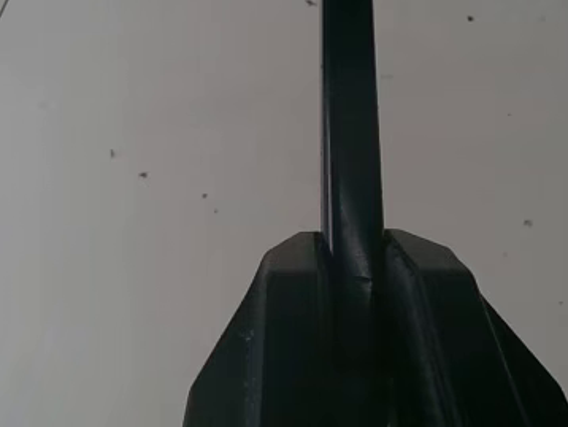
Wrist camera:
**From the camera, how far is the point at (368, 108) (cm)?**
9.4

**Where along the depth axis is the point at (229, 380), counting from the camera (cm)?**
6.8

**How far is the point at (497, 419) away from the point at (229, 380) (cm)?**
2.8

